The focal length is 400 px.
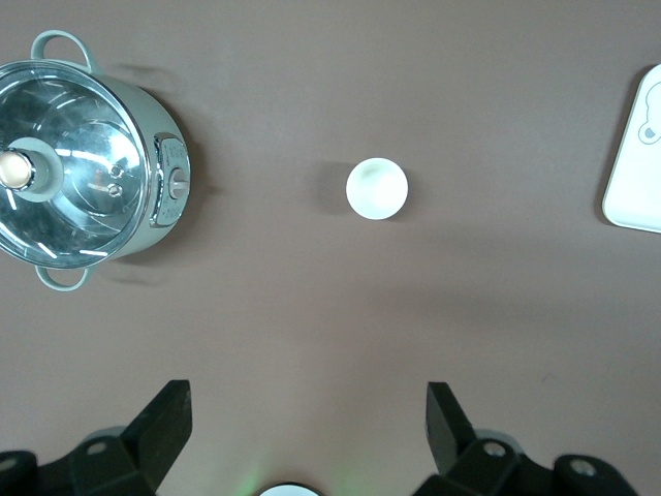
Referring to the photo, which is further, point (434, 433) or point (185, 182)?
point (185, 182)

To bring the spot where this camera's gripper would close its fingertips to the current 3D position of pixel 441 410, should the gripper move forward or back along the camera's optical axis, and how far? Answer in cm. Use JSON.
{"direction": "back", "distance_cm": 3.6}

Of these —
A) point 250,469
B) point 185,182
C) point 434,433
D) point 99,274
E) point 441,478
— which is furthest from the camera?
point 250,469

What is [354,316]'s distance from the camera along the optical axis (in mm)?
631

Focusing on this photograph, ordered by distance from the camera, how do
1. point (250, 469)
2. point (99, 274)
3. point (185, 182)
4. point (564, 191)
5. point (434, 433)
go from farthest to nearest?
point (250, 469)
point (99, 274)
point (564, 191)
point (185, 182)
point (434, 433)

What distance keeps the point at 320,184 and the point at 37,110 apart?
1.220ft

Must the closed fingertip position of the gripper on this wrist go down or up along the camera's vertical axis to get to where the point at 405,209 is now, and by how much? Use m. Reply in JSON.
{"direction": "up", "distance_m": 0.126}

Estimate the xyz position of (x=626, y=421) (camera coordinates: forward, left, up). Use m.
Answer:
(0.640, -0.472, -0.272)

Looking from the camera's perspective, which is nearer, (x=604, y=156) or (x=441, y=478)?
(x=441, y=478)

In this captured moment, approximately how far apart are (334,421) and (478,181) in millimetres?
448

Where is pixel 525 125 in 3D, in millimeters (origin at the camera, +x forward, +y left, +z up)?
(560, -269, 179)

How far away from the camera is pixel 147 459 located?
0.390 feet

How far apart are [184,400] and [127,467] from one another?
1.73 inches

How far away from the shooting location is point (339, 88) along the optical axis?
1.851 feet

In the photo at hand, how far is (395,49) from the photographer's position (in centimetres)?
55.0

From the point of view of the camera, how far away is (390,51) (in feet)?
1.807

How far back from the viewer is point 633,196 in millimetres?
567

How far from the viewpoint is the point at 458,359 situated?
2.085 ft

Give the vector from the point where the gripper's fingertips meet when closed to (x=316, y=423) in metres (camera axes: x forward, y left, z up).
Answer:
(0.508, 0.019, -0.225)

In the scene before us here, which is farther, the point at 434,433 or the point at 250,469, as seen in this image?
the point at 250,469

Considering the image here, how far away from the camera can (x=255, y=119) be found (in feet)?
1.900

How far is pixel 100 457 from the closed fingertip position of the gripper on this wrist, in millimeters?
79

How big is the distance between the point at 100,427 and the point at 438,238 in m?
0.662

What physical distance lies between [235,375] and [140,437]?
0.578 metres

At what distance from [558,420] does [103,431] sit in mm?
773

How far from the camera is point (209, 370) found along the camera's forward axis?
664 mm

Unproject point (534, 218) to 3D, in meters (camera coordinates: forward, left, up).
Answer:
(0.585, -0.295, 0.050)
